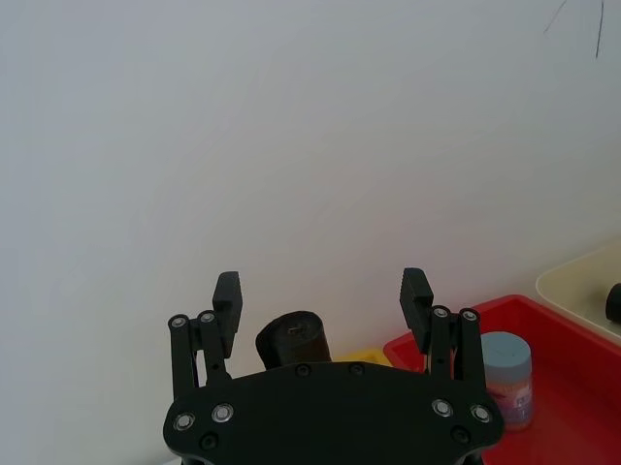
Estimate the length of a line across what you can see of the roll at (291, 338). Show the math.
Actual size: about 5.7 cm
Edges: (255, 344), (324, 334)
Size in the image = sqrt((324 - 255)^2 + (344 - 334)^2) = 70 px
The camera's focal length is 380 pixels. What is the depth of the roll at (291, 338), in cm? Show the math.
Distance = focal length * actual size / size in the image = 380 * 5.7 / 70 = 30.9 cm
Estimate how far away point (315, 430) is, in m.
0.098
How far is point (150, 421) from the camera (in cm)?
41.3
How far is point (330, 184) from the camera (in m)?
0.387
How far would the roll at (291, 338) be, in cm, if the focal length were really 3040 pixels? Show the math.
Distance = focal length * actual size / size in the image = 3040 * 5.7 / 70 = 247.5 cm
